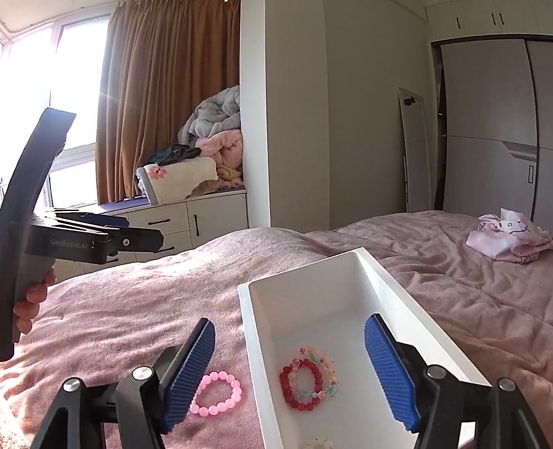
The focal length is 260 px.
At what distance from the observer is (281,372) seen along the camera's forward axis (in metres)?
0.307

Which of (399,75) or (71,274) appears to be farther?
(399,75)

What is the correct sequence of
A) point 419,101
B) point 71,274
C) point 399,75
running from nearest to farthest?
point 71,274, point 399,75, point 419,101

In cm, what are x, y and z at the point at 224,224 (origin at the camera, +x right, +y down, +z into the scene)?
(-31.8, -0.5, 159.3)

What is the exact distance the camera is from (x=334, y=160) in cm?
161.5

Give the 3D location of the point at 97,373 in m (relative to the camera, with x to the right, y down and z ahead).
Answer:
(-0.267, 0.207, 0.273)

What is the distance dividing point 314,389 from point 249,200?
4.546 feet

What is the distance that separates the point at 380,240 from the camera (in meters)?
0.764

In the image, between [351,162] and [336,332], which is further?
[351,162]

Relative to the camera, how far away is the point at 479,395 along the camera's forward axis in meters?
0.054

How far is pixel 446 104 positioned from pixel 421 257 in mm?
2126

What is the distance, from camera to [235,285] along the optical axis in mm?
488

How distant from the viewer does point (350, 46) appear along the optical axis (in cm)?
149.9

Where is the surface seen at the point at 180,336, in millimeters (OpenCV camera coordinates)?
(-155, 174, 373)

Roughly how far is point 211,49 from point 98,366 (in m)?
2.181

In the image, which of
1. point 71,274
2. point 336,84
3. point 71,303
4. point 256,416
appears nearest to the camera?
point 256,416

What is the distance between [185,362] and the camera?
0.081 m

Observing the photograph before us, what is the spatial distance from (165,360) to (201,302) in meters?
0.397

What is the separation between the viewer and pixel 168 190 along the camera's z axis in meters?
1.379

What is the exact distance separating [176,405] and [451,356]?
216 millimetres

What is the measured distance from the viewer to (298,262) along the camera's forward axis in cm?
52.1

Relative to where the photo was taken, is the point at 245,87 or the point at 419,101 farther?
the point at 419,101

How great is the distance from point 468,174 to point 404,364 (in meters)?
2.468
